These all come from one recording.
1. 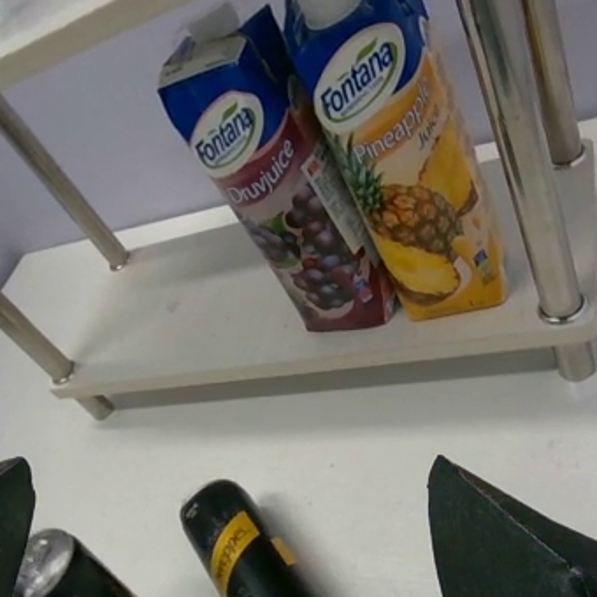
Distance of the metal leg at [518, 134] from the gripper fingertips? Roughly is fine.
approx. 291 millimetres
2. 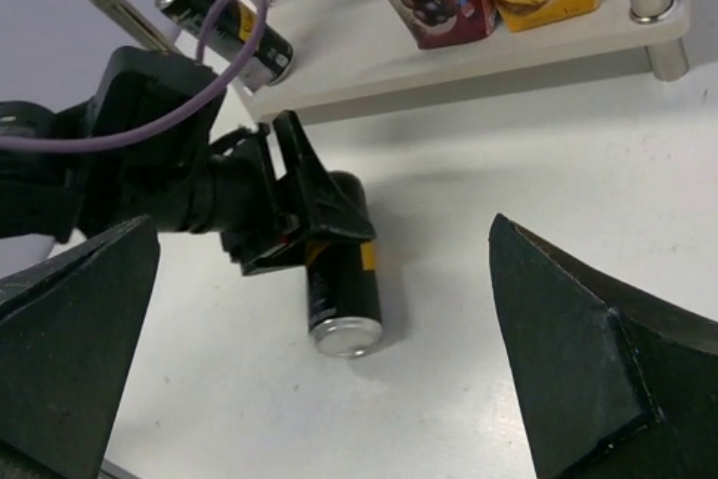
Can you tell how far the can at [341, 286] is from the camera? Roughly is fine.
approx. 428 millimetres
